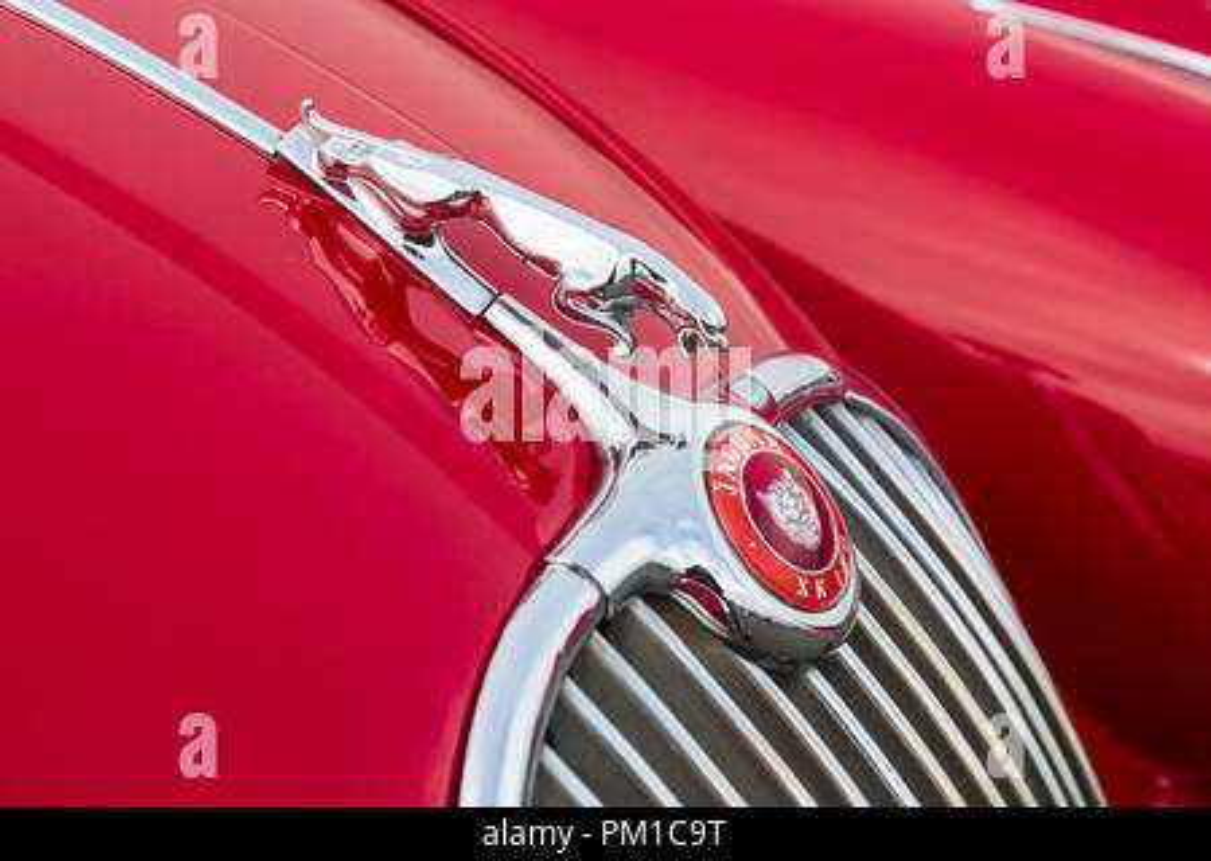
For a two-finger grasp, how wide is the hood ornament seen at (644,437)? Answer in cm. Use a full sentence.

The real-world width of the hood ornament seen at (644,437) is close to 10.3 centimetres.

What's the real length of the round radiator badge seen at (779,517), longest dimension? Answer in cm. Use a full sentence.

Along its longest axis, the round radiator badge seen at (779,517) measures 7.0 centimetres.

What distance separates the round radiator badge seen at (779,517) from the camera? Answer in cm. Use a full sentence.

From where the picture was taken, the round radiator badge seen at (779,517) is about 77.3 centimetres away.

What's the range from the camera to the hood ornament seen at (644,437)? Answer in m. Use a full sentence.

From where the picture was taken, the hood ornament seen at (644,437) is about 0.783 metres away.

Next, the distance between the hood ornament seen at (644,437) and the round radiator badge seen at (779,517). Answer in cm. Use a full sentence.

The segment joining the hood ornament seen at (644,437) and the round radiator badge seen at (779,517) has a length of 5.4 centimetres.

